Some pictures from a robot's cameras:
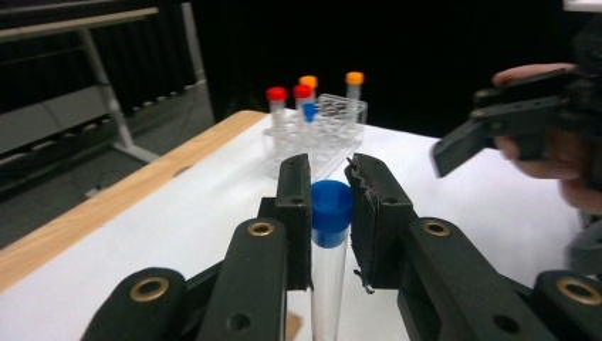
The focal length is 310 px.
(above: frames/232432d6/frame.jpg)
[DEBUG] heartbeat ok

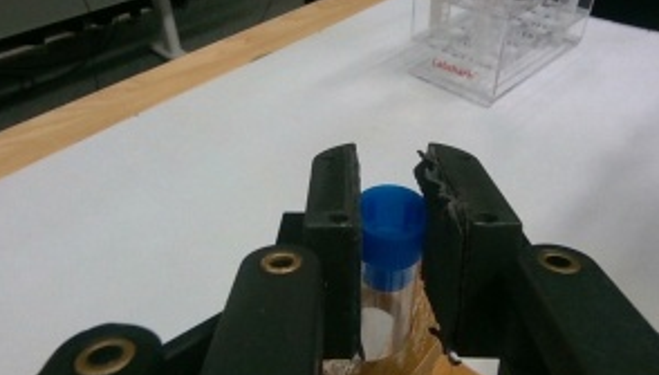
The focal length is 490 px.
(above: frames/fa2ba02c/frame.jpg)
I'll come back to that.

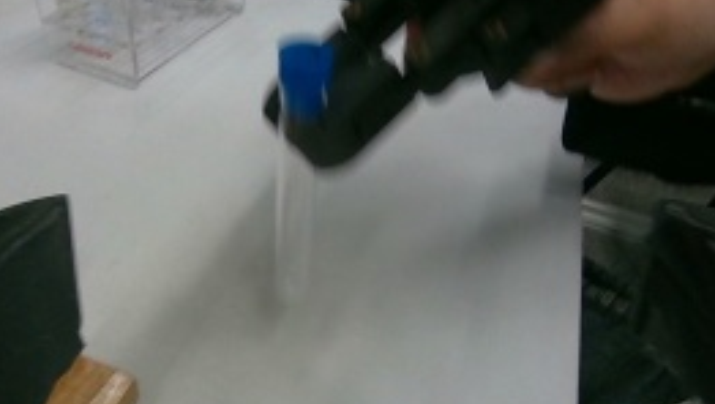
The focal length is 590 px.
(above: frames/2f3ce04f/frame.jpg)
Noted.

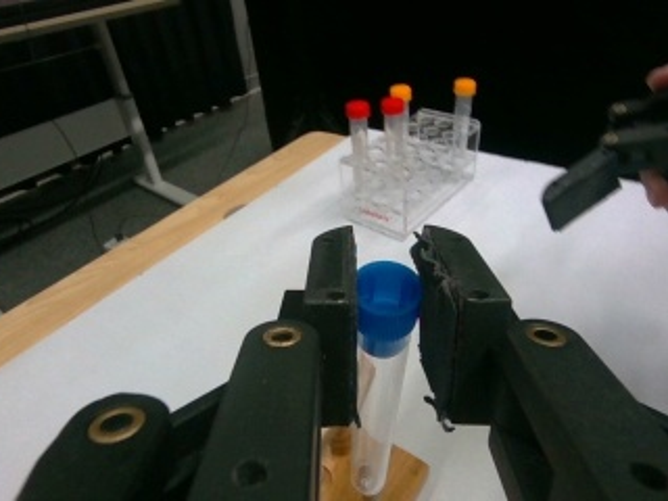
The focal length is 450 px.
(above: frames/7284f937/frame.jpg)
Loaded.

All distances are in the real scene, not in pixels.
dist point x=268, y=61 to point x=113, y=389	133.7 centimeters
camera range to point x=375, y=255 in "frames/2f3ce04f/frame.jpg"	31.2 centimeters
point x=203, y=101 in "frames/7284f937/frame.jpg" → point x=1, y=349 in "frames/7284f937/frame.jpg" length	230.5 centimeters
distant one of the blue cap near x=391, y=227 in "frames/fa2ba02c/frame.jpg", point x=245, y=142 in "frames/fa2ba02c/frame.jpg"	point x=245, y=142 in "frames/fa2ba02c/frame.jpg"
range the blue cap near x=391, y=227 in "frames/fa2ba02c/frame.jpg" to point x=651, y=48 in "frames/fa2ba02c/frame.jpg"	45.5 centimeters
